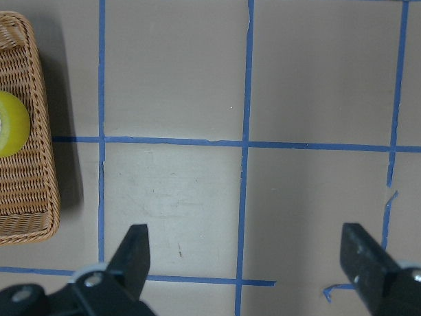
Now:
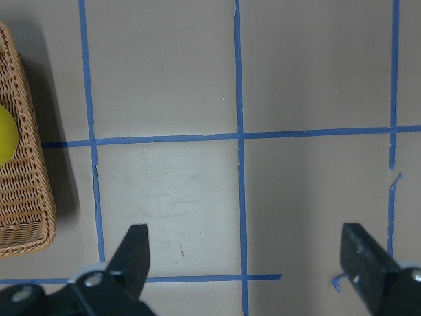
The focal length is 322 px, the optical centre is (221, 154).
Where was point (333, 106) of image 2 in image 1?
[336, 122]
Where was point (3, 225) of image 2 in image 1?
[7, 213]
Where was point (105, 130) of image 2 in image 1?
[114, 129]
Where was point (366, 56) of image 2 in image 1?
[371, 76]
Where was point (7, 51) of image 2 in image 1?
[28, 45]
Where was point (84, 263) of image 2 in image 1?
[83, 256]
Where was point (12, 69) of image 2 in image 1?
[31, 63]
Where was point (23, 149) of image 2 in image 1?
[34, 141]
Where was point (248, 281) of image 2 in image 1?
[243, 286]
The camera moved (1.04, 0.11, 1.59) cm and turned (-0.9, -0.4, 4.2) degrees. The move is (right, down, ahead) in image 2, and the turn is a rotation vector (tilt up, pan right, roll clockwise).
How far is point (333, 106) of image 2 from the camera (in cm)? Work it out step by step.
Same point in image 1: (336, 122)
Lens distortion: small
Without the rotation = (336, 122) rotated by (0.9, 0.4, -4.2) degrees = (336, 108)
Shift in x = 336 - 333 = 3 px, too small to triangulate
Depth ≈ 49.4 cm
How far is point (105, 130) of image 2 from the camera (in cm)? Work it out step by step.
Same point in image 1: (114, 129)
Lens distortion: small
Without the rotation = (114, 129) rotated by (0.9, 0.4, -4.2) degrees = (115, 132)
Shift in x = 115 - 105 = 10 px
Pixels from centre = 115 - 221 = -106 px
Depth = (focal length · move right - pixels from centre · move ahead) / shift = (322 · 1.04 - (-106) · 1.59) / 10 = (334.88 - (-168.54)) / 10 = 503.42 / 10 = 50.3 cm
